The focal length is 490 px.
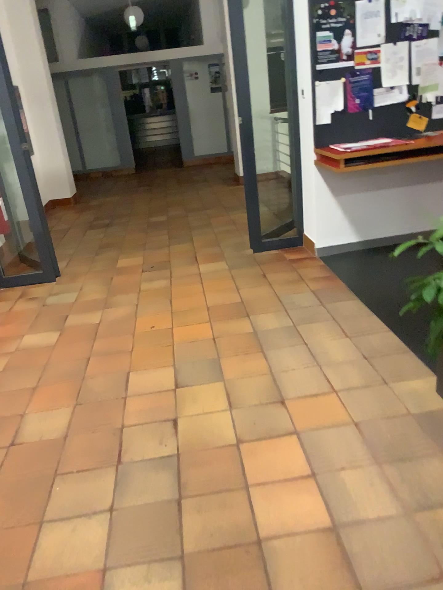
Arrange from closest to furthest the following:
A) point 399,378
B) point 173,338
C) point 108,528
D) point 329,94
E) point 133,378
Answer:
point 108,528, point 399,378, point 133,378, point 173,338, point 329,94

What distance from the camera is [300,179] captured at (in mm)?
4242

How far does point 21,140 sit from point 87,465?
3003 millimetres

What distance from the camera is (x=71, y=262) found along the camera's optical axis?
468cm

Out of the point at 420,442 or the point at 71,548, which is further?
the point at 420,442

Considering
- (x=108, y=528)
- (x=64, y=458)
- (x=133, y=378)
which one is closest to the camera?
(x=108, y=528)

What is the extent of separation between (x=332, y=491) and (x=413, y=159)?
8.85ft

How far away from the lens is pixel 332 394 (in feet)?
7.55

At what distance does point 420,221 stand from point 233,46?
7.03ft

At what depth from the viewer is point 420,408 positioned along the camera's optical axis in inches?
84.1

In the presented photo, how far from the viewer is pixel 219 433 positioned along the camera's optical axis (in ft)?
6.97

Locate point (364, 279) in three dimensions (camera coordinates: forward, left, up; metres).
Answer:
(3.57, -1.05, 0.07)

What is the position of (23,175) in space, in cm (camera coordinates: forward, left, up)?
(405, 163, 94)

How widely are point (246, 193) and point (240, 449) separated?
267 cm

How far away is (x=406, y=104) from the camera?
12.2 ft

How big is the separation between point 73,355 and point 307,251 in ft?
7.40

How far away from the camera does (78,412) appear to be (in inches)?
93.5

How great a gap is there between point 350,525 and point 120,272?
313 cm

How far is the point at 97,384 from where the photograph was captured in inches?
102

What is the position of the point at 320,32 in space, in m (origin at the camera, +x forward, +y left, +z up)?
(3.52, -0.72, 1.85)

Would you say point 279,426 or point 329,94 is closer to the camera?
point 279,426

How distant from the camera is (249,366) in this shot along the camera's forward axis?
103 inches
